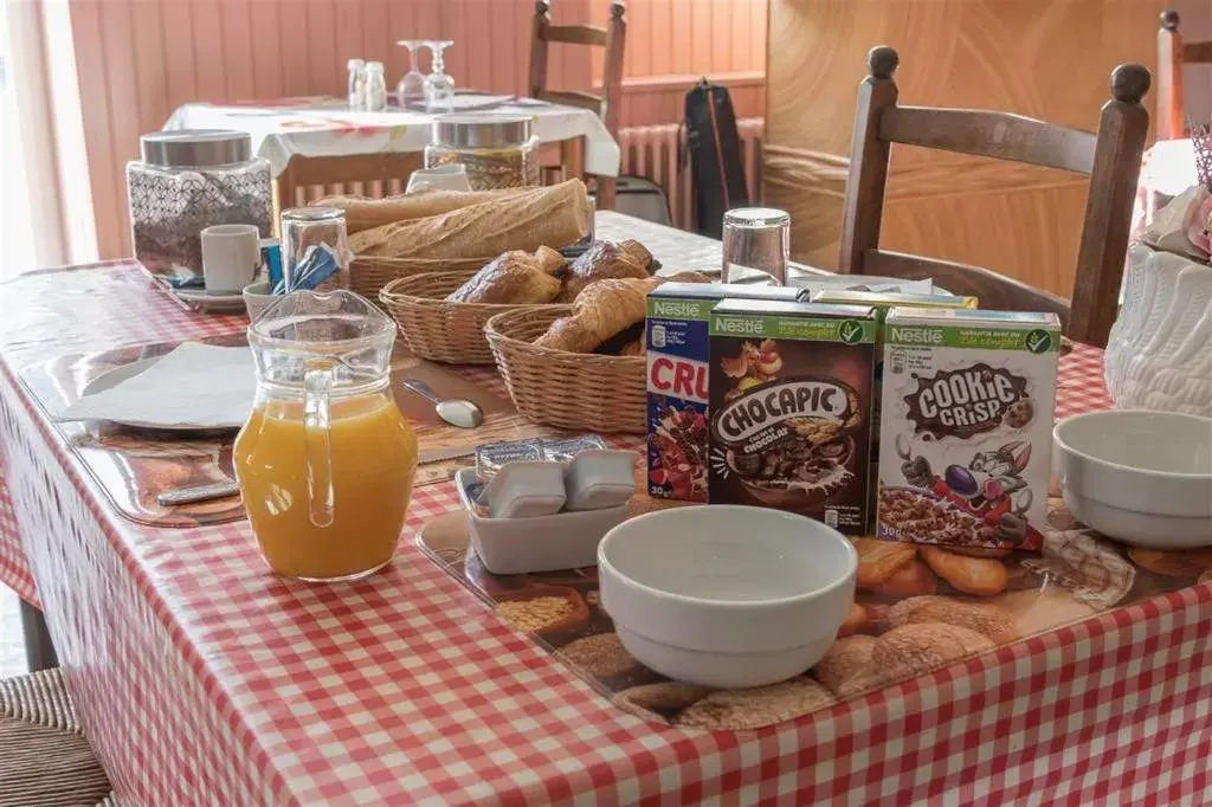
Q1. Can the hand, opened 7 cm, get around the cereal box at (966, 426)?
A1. No.

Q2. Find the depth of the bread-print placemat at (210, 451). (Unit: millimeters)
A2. 1509 mm.

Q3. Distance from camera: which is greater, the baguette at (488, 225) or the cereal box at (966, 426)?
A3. The baguette.

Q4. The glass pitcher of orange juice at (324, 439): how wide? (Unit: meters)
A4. 0.11 m.

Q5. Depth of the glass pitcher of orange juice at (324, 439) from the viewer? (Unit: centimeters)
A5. 125 cm.

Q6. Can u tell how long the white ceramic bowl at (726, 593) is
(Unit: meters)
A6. 0.14 m.

